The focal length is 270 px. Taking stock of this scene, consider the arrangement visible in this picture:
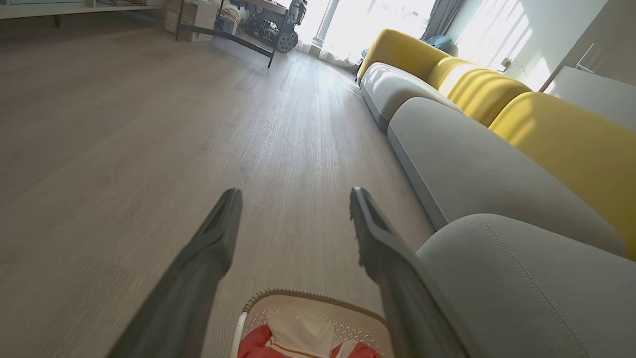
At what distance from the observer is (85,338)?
0.424 m

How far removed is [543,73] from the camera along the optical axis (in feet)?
6.498

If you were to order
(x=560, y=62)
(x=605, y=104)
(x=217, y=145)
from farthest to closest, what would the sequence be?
(x=560, y=62)
(x=605, y=104)
(x=217, y=145)

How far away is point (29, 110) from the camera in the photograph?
76.2cm

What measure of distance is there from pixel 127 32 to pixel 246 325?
2.066m

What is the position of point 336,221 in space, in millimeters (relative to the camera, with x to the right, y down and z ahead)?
(60, 146, 950)

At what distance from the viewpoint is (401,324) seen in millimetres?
67

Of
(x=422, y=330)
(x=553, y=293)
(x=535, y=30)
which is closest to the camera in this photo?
(x=422, y=330)

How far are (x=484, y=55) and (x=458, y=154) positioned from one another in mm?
2237

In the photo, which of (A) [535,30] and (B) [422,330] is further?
(A) [535,30]

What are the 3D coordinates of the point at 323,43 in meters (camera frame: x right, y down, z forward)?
(0.074, -1.917, 3.739)

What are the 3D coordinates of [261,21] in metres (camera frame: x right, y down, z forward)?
(-0.687, -1.918, 3.159)

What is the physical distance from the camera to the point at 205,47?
6.701ft

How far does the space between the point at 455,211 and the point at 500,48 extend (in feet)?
7.714

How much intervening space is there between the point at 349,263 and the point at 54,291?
667mm

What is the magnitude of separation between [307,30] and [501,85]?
2.674 m

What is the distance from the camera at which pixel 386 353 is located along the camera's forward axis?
494 millimetres

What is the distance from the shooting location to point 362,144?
1662 mm

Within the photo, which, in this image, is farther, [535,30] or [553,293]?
[535,30]

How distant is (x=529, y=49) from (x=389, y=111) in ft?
4.500

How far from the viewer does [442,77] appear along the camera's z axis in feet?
8.499

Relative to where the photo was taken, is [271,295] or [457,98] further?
[457,98]

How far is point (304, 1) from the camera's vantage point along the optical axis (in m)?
2.967
